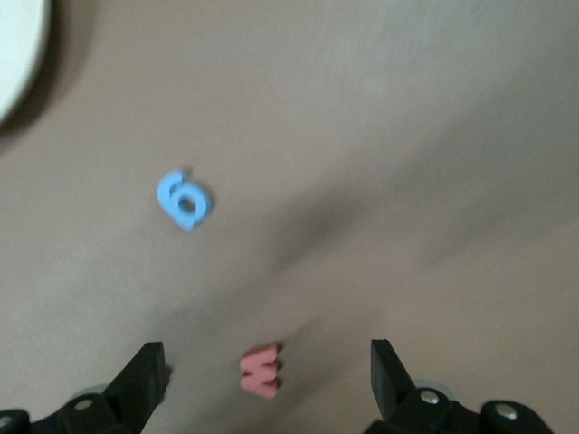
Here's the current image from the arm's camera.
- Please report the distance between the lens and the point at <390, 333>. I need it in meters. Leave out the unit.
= 0.228
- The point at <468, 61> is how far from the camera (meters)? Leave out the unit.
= 0.196
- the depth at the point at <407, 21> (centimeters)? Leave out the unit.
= 19.3
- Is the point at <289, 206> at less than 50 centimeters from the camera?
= Yes
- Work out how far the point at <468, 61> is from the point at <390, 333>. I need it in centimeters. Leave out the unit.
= 17.1
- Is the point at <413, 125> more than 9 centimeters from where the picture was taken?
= Yes
